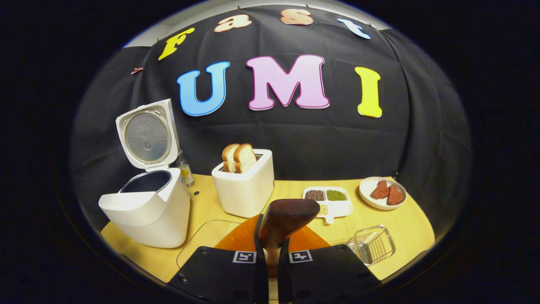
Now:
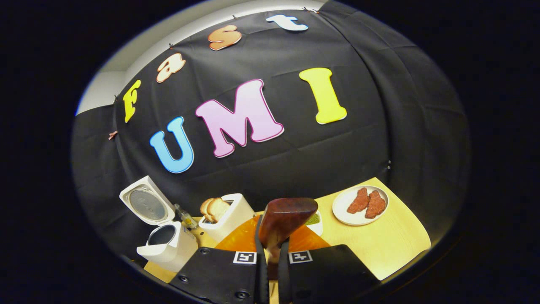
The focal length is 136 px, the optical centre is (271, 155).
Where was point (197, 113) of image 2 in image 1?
[248, 63]
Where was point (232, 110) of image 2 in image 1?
[286, 71]
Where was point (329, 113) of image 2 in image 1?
[369, 108]
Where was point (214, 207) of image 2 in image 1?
[243, 152]
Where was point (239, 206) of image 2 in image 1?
[267, 164]
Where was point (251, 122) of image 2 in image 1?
[302, 87]
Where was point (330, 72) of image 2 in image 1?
[379, 77]
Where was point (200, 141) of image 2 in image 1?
[238, 89]
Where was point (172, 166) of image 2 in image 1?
[192, 107]
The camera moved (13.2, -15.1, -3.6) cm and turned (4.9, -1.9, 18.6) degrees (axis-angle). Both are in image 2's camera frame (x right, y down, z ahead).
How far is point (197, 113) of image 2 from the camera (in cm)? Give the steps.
Match in image 1: (248, 63)
Lens distortion: too large to triangulate
Estimated depth ≈ 57.2 cm
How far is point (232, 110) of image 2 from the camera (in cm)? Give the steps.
Match in image 1: (286, 71)
Lens distortion: too large to triangulate
Estimated depth ≈ 56.5 cm
